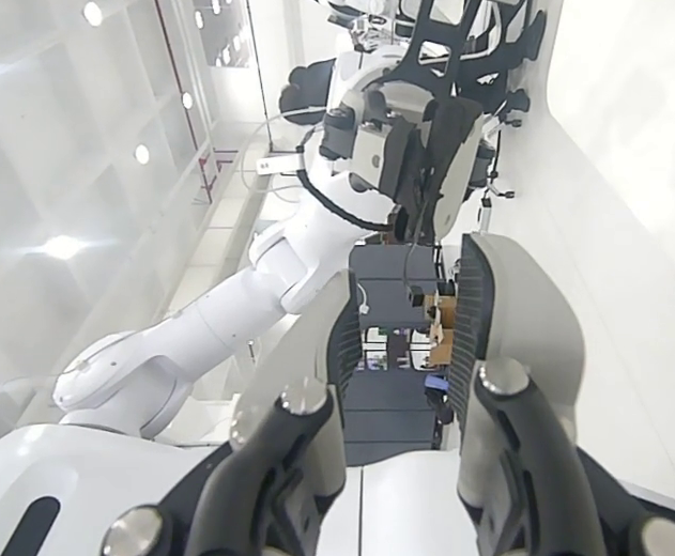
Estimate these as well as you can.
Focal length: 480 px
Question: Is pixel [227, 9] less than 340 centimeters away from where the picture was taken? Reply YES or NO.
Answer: NO

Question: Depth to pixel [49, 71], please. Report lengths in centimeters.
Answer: 510.5 centimeters

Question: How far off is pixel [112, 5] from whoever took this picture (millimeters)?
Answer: 5726 millimeters

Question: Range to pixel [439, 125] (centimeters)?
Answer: 18.6 centimeters

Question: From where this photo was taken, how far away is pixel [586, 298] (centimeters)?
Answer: 197.2 centimeters

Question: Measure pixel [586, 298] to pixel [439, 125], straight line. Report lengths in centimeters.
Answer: 208.6 centimeters

